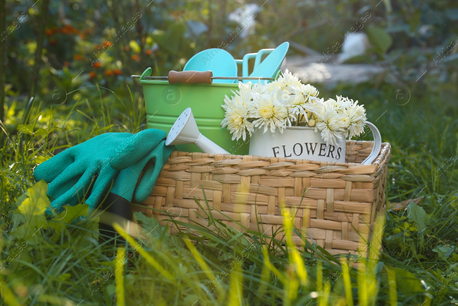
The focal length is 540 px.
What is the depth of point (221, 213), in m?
0.81
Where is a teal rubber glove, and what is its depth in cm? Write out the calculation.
Pixel: (94, 165)
Edges: (48, 188), (163, 131)
Span in pixels = √((163 − 48)² + (188 − 131)²) = 128 px
Physical span ≈ 19.7 cm
Distance = focal length × physical span / span in pixels = 540 × 19.7 / 128 = 83.1 cm
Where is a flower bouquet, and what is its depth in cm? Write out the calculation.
Pixel: (292, 116)
Edges: (222, 107), (363, 129)
Span in pixels = √((363 − 222)² + (129 − 107)²) = 143 px
Physical span ≈ 22.4 cm
Distance = focal length × physical span / span in pixels = 540 × 22.4 / 143 = 84.6 cm
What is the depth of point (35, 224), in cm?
73.1
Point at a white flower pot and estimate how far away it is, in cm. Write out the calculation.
Pixel: (304, 145)
Edges: (249, 143), (380, 147)
Span in pixels = √((380 − 249)² + (147 − 143)²) = 131 px
Physical span ≈ 20.8 cm
Distance = focal length × physical span / span in pixels = 540 × 20.8 / 131 = 85.7 cm
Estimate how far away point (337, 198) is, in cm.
79.0
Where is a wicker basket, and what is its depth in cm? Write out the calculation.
Pixel: (274, 188)
Edges: (132, 206), (384, 199)
Span in pixels = √((384 − 132)² + (206 − 199)²) = 252 px
Physical span ≈ 38.1 cm
Distance = focal length × physical span / span in pixels = 540 × 38.1 / 252 = 81.6 cm
